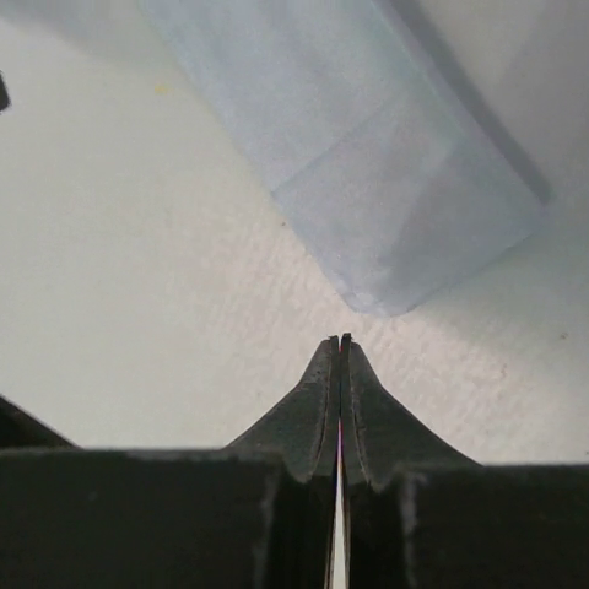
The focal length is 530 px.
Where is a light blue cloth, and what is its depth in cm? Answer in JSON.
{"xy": [408, 203], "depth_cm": 16.1}
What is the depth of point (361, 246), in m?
0.170
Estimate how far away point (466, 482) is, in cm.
3.2
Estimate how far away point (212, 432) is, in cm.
21.6
